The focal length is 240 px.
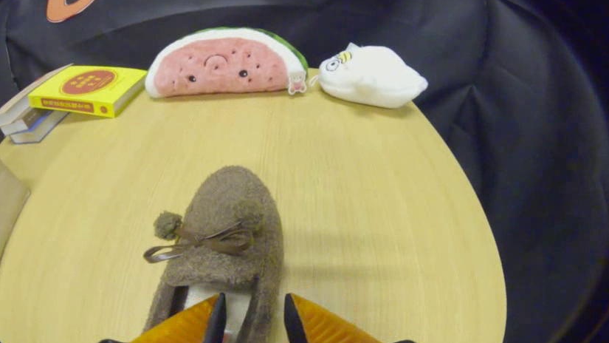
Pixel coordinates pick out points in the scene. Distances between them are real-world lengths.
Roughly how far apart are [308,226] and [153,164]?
8.63 inches

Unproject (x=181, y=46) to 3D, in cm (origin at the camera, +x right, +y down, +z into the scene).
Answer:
(-20.0, -26.0, 31.8)

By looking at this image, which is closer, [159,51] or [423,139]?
[423,139]

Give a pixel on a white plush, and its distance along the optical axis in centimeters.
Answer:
(373, 75), 35.2 centimeters

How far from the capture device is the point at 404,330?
0.161 metres

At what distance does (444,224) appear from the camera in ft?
0.863

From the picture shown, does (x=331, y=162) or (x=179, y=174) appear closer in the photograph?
(x=179, y=174)

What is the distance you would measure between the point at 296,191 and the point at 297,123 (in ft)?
0.482

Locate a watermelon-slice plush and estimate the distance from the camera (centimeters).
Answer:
(226, 63), 34.4 centimeters

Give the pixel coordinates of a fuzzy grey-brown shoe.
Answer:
(230, 231)

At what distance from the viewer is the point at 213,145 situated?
307 mm

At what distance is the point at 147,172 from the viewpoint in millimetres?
256

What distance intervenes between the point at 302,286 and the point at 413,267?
0.402 feet

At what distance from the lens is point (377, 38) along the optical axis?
0.573 metres

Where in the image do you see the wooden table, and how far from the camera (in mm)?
(378, 203), 271 mm

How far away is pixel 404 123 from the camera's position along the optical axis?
1.377 ft

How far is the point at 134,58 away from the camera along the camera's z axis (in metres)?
0.513

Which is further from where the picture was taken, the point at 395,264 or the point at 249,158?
the point at 249,158

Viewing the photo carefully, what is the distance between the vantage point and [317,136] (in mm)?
345

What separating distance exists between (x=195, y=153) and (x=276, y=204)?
0.456ft

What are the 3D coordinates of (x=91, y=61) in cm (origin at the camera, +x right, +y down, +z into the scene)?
(-67.2, -46.1, 45.6)
